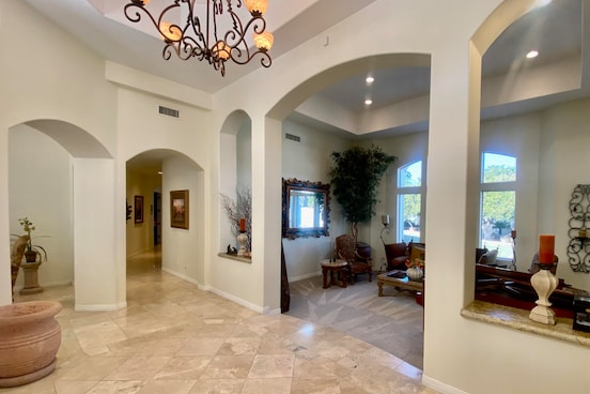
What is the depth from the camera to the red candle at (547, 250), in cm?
198.8
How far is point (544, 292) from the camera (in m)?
1.993
